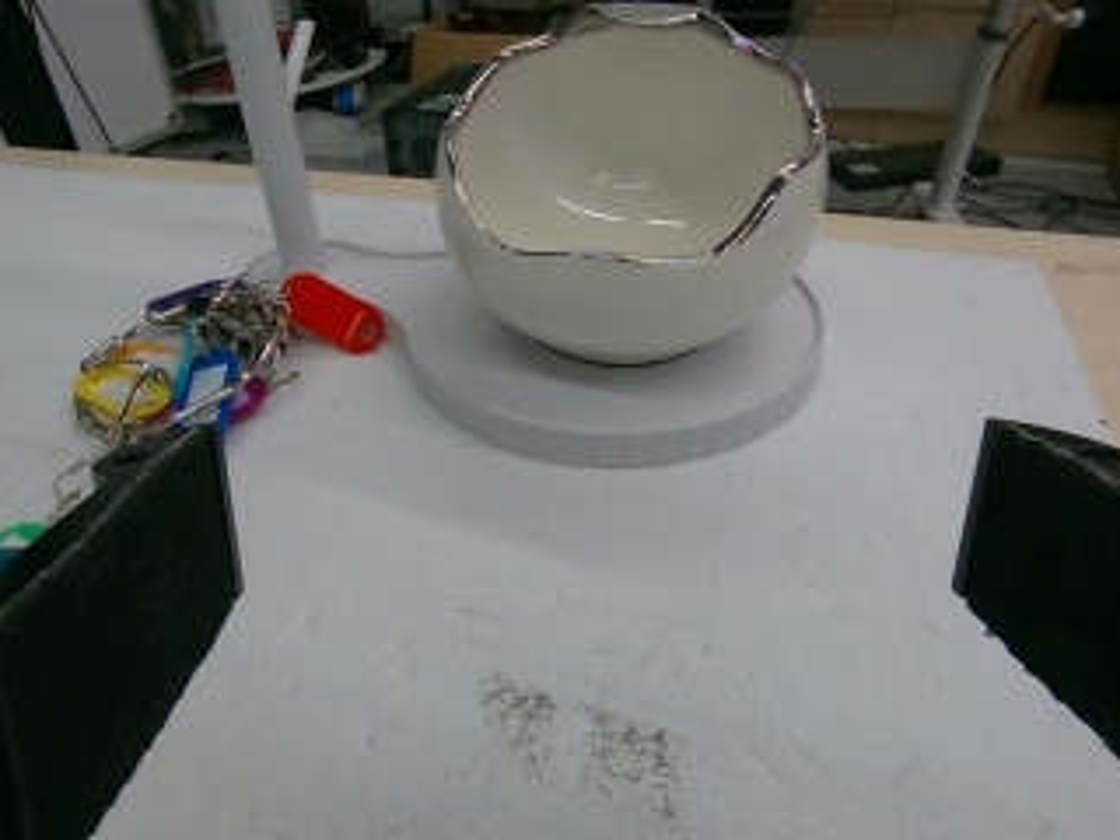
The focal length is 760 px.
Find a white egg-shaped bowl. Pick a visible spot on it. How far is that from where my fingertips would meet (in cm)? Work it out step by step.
Where the fingertips would meet: pixel (573, 463), depth ≈ 11.2 cm
White egg-shaped bowl: pixel (631, 194), depth ≈ 31.3 cm
Ahead = object depth - fingertip depth = 31.3 - 11.2 = 20.1 cm
Right of the fingertips ≈ 4.0 cm
Down from the fingertips ≈ -9.9 cm
Total distance = √(ahead² + right² + down²) = √(20.1² + 4.0² + (-9.9)²) = 22.8 cm
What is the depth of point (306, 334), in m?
0.331
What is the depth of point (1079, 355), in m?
0.300
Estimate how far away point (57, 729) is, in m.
0.060
